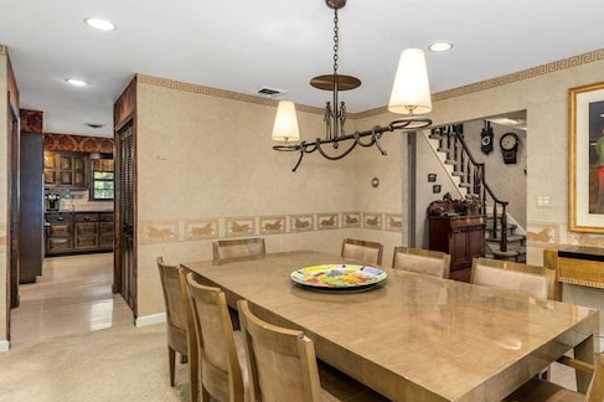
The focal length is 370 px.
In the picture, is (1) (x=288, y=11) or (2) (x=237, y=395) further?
(1) (x=288, y=11)

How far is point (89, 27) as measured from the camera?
282cm

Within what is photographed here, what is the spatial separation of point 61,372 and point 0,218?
4.61ft

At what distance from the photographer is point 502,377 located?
3.46ft

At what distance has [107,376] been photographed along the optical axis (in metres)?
2.86

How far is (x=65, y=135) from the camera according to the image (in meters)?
8.34

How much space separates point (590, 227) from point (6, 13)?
4585 mm

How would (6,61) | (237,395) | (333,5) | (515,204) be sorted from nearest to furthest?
(237,395), (333,5), (6,61), (515,204)

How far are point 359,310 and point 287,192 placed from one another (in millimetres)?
3242

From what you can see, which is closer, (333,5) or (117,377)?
(333,5)

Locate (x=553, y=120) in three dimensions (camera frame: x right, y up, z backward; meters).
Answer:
(2.25, 0.71, -3.11)

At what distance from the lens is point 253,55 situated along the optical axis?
3216 mm

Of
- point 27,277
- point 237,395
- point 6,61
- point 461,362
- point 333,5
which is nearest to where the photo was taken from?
point 461,362

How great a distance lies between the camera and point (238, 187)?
444 cm

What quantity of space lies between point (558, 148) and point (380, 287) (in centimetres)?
231

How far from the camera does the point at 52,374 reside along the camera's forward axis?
2.93 metres

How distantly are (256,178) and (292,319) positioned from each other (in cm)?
311

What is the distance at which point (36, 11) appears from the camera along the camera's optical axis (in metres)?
2.64

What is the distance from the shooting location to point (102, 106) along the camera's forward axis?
5415mm

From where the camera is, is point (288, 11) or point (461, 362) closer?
point (461, 362)

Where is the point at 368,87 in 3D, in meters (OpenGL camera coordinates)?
(0.75, 1.25, -4.04)

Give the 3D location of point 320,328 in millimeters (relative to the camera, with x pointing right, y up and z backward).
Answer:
(78, -499, -1460)

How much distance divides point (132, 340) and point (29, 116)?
4.01m
